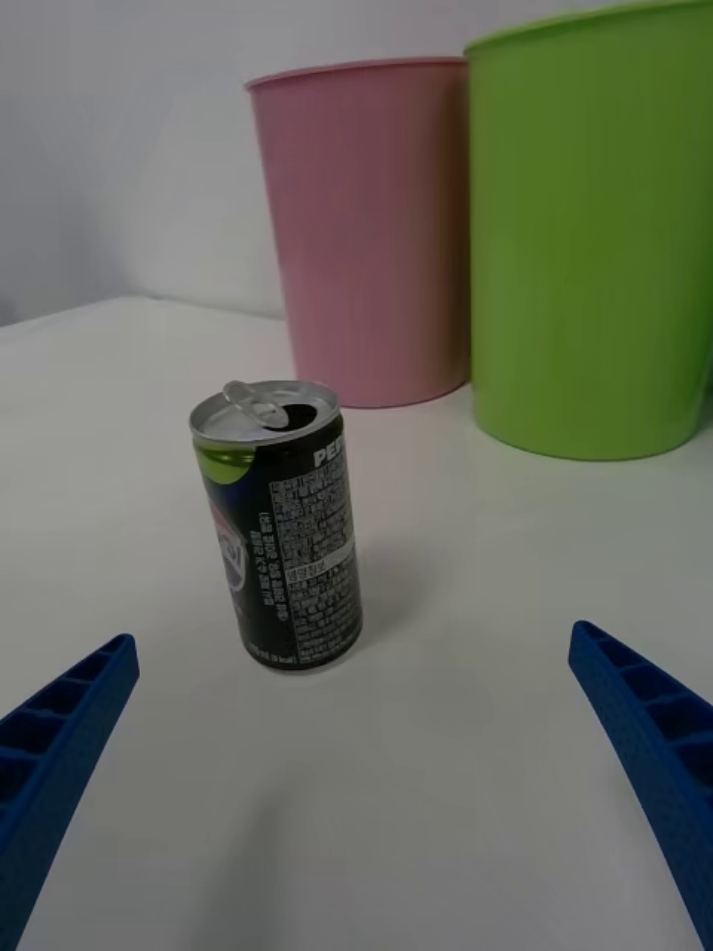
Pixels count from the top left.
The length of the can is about 11.1 centimeters.
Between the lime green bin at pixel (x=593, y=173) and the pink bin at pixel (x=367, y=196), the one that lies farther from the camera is the pink bin.
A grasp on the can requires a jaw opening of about 4.7 centimeters.
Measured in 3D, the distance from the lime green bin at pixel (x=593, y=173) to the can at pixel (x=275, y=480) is 22.2 centimeters.
